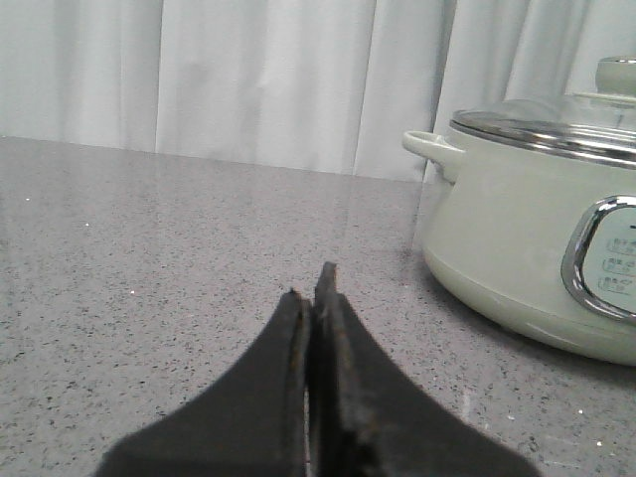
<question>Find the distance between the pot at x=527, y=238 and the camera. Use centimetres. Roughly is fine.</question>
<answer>30 centimetres.</answer>
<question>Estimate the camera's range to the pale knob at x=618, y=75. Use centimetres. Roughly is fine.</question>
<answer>35 centimetres.</answer>
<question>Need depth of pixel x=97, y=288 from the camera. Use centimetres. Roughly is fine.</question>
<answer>34 centimetres.</answer>
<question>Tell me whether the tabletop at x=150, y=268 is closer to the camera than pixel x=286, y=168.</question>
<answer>Yes.</answer>
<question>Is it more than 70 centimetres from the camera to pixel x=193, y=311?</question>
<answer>No.</answer>
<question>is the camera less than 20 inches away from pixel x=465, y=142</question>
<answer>Yes.</answer>
